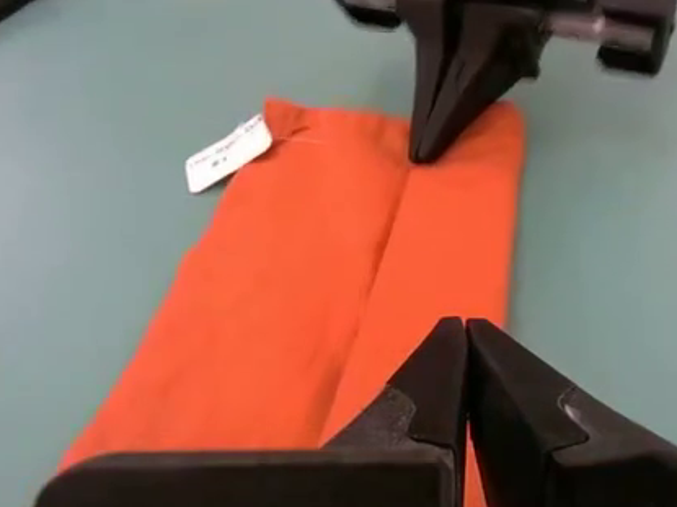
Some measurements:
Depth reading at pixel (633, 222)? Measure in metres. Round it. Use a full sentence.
The z-distance from the camera to pixel (633, 222) is 0.26 m.
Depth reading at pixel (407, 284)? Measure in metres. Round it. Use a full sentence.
The z-distance from the camera to pixel (407, 284) is 0.24 m.
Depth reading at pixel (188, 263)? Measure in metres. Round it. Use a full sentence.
The z-distance from the camera to pixel (188, 263) is 0.27 m.
